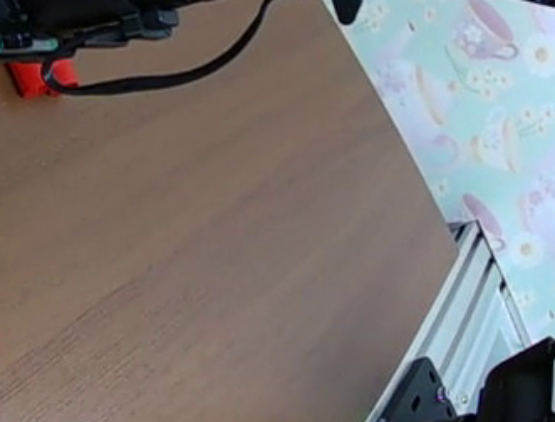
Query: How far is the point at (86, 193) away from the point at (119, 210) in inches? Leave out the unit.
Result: 0.8
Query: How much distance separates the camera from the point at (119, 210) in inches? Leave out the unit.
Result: 13.4
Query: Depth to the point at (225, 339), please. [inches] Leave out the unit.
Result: 14.4
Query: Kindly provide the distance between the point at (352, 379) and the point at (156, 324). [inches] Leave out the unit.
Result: 6.3
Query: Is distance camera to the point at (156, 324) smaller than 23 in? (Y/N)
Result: Y
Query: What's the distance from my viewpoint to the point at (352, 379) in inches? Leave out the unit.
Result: 17.3
